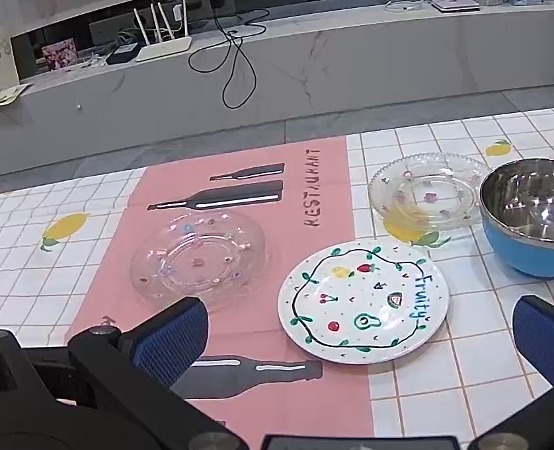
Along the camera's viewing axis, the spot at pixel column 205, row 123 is 172 centimeters out.
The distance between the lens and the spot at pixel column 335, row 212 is 55 centimeters.
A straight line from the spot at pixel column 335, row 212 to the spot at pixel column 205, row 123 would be 126 centimeters long.
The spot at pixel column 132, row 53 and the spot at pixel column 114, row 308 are 142 centimeters apart.
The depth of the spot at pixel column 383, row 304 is 42 centimeters.
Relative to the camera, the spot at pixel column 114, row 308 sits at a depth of 49 centimeters.
